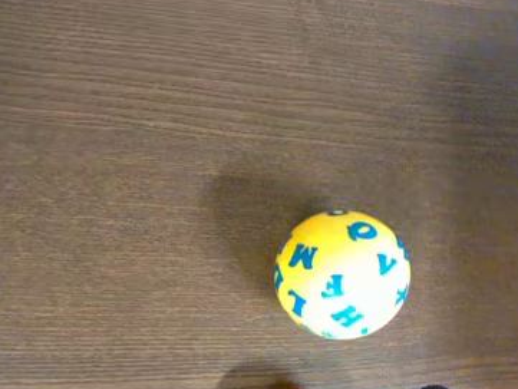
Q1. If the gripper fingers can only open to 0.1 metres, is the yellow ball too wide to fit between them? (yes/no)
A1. no

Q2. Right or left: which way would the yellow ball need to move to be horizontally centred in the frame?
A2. left

